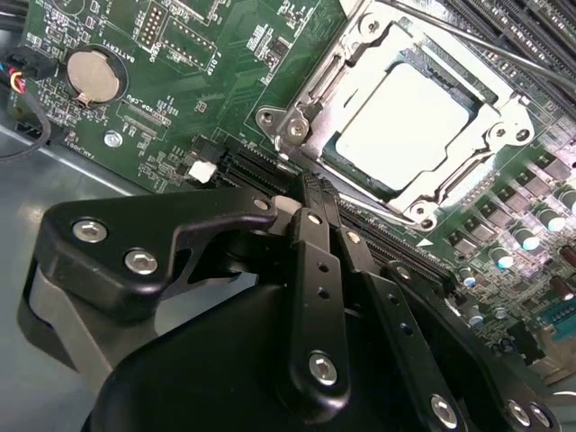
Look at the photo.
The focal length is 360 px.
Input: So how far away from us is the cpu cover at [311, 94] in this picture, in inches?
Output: 5.5 in
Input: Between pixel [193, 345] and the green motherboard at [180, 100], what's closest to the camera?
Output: pixel [193, 345]
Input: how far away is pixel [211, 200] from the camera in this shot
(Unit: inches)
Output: 3.9 in
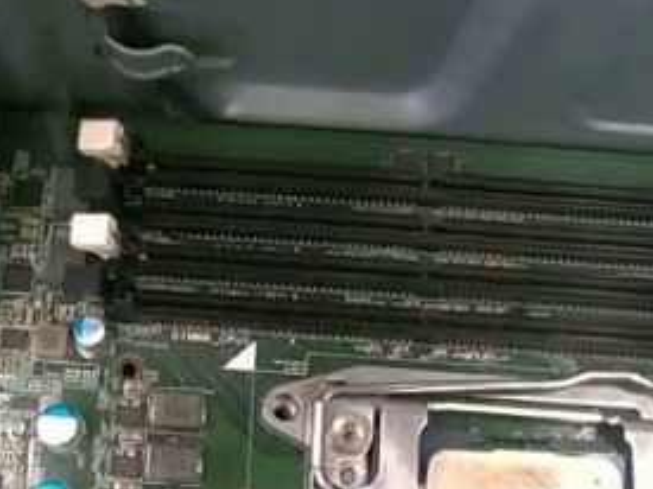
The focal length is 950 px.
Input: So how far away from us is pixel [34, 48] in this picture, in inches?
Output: 7.2 in
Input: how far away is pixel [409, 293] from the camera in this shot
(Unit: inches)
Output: 7.9 in
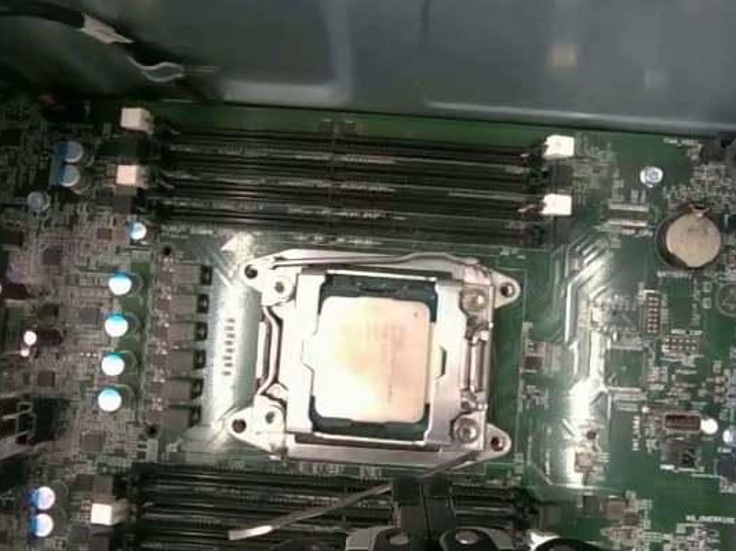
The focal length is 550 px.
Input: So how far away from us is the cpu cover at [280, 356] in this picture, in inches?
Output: 7.7 in
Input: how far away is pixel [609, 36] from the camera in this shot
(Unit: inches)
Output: 5.7 in
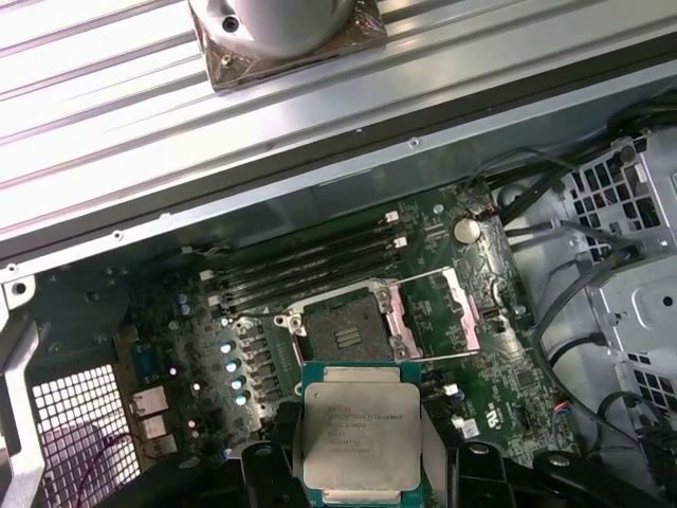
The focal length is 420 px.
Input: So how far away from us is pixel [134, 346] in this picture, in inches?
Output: 12.7 in
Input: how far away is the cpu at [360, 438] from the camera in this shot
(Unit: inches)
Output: 5.9 in
